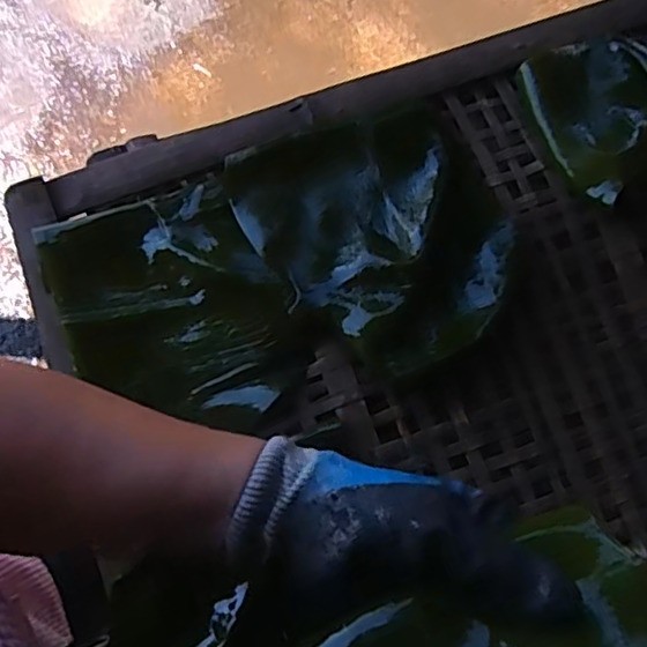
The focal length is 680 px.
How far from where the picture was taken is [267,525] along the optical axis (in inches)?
12.76

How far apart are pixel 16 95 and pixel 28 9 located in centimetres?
21.5

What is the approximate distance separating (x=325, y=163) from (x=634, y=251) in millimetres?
239

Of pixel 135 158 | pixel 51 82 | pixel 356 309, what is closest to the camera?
pixel 356 309

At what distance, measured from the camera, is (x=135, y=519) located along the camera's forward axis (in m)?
0.311

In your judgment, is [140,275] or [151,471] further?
[140,275]

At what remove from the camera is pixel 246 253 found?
1.614 ft

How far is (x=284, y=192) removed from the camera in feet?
1.650

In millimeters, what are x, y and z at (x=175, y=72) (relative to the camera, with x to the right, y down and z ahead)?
(-330, -558, 1513)

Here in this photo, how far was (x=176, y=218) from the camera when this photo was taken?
0.500m

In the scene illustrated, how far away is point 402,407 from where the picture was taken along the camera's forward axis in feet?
1.568

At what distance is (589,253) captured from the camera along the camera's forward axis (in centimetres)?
50.6

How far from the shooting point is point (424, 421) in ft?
1.567

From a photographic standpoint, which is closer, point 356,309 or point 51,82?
point 356,309

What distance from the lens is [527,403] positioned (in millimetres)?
489

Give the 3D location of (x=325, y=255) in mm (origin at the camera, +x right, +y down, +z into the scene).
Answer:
(1, -49, 490)

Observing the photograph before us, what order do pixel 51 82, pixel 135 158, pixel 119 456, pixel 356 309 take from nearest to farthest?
pixel 119 456 → pixel 356 309 → pixel 135 158 → pixel 51 82

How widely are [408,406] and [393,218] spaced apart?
0.136 m

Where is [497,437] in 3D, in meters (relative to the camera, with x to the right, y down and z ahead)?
(0.123, 0.080, 0.481)

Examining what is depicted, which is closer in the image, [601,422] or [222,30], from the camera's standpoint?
[601,422]

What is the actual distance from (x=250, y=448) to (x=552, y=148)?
1.049 feet

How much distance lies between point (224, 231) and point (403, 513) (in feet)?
0.856

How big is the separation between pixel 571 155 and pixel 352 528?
0.324m
